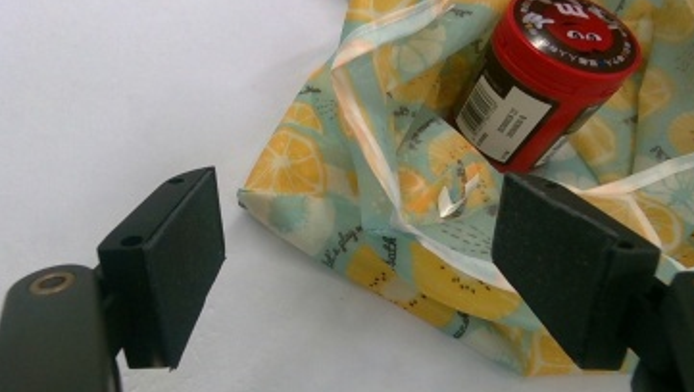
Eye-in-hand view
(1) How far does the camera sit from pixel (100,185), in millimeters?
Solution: 197
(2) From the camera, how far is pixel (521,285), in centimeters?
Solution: 10.0
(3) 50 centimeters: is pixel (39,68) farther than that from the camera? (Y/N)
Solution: N
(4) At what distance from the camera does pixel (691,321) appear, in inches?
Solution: 2.4
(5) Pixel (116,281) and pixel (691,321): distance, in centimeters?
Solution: 9.1
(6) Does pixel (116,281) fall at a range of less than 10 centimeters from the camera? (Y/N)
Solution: Y
